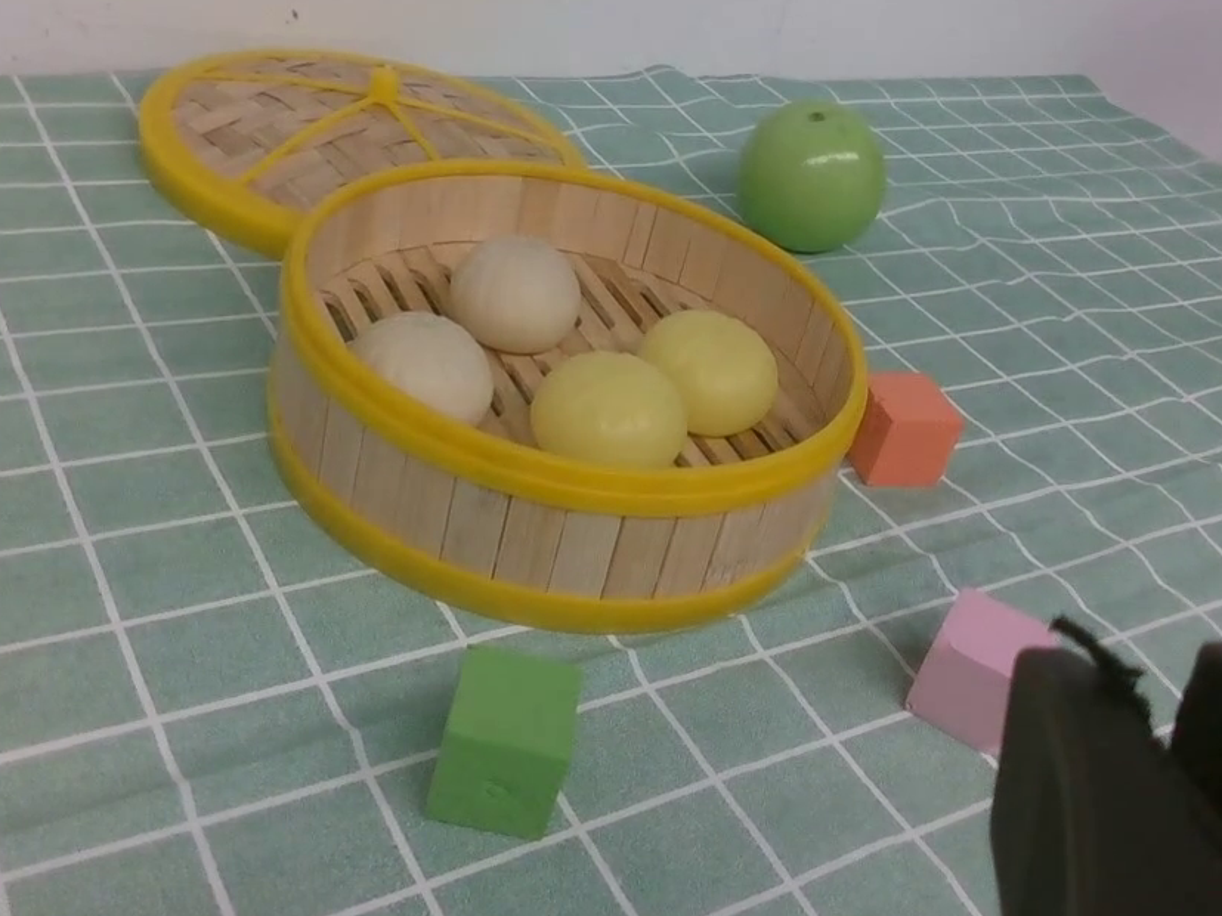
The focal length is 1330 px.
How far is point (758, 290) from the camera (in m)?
0.57
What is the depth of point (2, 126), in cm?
63.9
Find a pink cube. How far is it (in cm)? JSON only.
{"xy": [964, 670], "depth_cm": 42.7}
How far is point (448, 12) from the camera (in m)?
0.81
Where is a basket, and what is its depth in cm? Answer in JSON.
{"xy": [559, 541], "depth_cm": 42.6}
